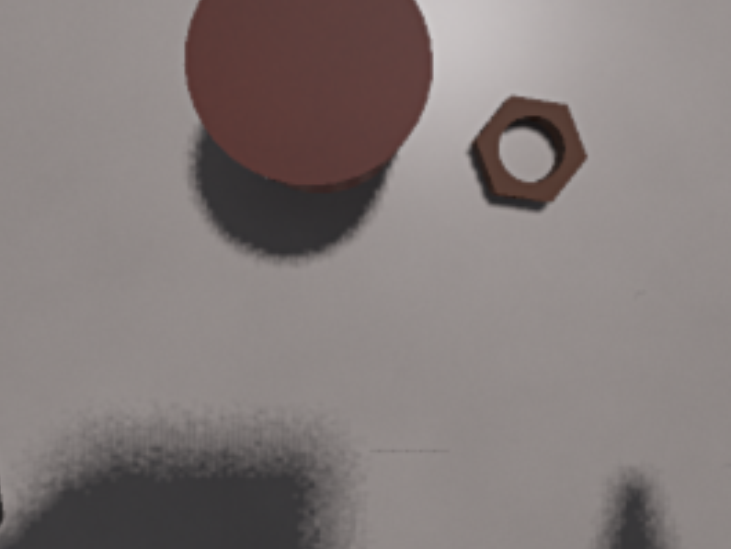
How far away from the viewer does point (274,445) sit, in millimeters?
233 mm
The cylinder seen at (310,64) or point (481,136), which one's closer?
the cylinder seen at (310,64)
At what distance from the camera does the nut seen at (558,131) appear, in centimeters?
22.1 cm
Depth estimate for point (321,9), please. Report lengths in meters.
0.166 m
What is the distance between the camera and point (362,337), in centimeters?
23.2 cm
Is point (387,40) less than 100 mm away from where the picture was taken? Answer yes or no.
no
